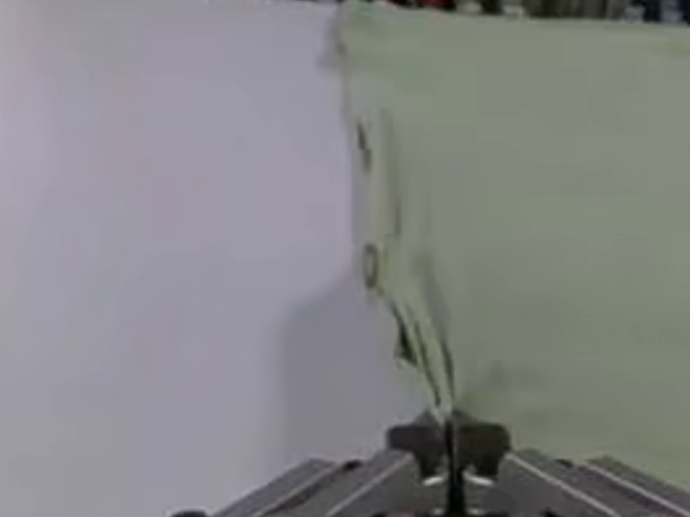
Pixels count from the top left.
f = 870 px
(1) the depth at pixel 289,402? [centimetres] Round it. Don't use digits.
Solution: Twenty-nine centimetres
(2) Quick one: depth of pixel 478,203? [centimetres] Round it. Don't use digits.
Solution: Thirty-nine centimetres
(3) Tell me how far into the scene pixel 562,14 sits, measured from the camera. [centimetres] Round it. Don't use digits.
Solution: One hundred twenty-five centimetres
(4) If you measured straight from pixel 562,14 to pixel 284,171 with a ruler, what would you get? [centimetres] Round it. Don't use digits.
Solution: Ninety-six centimetres
